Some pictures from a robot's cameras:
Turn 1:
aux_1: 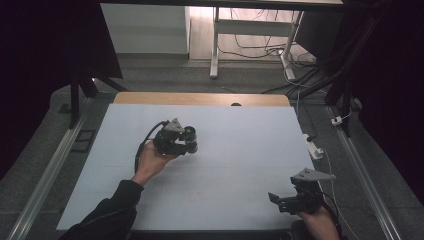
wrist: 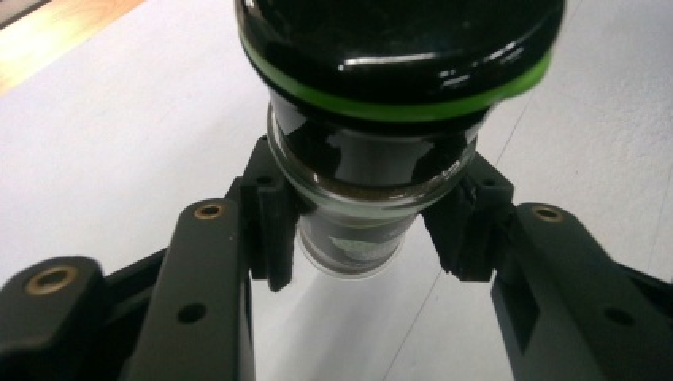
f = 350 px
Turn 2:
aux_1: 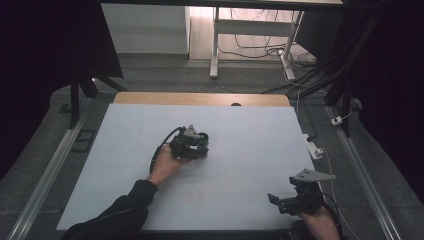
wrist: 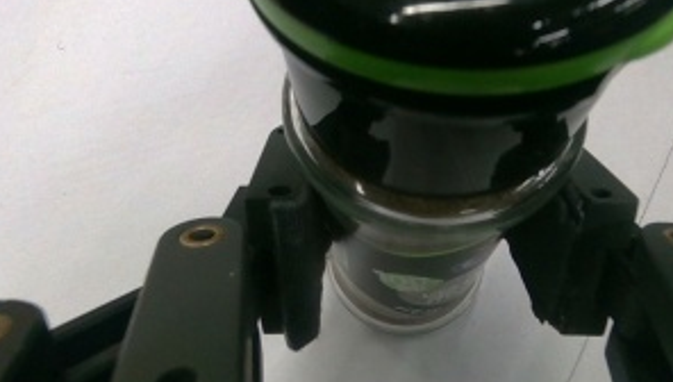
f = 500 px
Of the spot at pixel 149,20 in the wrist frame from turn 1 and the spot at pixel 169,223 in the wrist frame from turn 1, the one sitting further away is the spot at pixel 149,20 in the wrist frame from turn 1.
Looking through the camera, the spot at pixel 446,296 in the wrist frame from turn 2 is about 10cm away.
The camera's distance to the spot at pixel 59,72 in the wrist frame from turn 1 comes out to 24cm.
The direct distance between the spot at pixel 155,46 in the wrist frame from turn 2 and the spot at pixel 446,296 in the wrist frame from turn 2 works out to 14cm.
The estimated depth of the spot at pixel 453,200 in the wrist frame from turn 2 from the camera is 6cm.
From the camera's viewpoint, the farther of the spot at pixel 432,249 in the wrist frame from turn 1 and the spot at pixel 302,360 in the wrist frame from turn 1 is the spot at pixel 432,249 in the wrist frame from turn 1.
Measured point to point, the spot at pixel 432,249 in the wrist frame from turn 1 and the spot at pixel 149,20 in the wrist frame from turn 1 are 27cm apart.
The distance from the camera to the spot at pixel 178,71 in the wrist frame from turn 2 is 17cm.
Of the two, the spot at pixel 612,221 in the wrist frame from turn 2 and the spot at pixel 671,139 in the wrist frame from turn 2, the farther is the spot at pixel 671,139 in the wrist frame from turn 2.
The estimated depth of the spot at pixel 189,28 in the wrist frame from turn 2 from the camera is 18cm.
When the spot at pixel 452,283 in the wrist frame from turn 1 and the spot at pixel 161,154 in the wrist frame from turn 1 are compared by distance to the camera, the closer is the spot at pixel 452,283 in the wrist frame from turn 1.
